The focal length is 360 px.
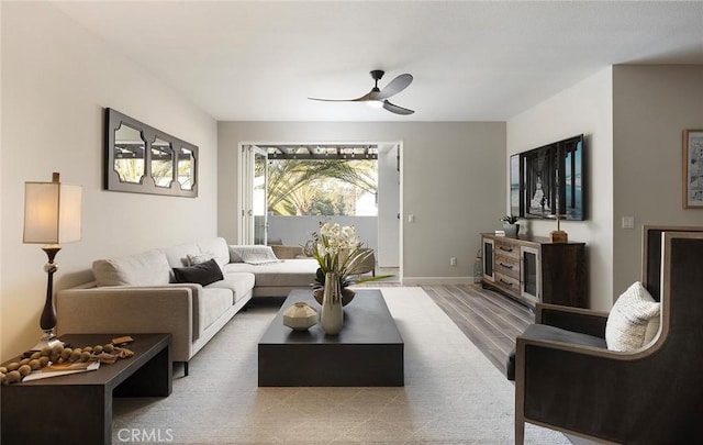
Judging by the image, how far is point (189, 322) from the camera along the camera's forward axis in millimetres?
2426

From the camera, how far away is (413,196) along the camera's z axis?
588 centimetres

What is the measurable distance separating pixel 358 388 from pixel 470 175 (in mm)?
4431

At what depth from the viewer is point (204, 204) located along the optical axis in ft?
17.6

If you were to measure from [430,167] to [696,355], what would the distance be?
4.73m

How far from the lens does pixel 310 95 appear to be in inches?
177

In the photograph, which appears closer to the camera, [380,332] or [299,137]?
[380,332]

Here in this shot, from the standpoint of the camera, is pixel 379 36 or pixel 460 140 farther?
pixel 460 140

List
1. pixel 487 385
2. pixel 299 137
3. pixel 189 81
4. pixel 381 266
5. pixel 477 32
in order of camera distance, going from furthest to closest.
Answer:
1. pixel 381 266
2. pixel 299 137
3. pixel 189 81
4. pixel 477 32
5. pixel 487 385

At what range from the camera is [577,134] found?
414 centimetres

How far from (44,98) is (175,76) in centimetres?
165

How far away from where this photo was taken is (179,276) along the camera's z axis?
134 inches

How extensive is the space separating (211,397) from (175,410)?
0.21 m

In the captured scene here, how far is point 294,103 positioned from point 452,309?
331 cm

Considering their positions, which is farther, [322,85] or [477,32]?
[322,85]

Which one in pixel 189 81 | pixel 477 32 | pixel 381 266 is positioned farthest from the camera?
pixel 381 266

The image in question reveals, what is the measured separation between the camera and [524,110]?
5297 millimetres

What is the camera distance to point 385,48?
127 inches

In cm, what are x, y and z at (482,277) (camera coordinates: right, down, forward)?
(200, 84, 555)

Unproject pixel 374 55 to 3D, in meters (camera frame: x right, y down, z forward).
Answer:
(0.21, -1.54, 3.36)

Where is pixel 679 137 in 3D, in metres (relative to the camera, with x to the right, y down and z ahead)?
(3.26, -0.84, 3.63)

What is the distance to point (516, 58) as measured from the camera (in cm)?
345

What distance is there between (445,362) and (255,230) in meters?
4.25
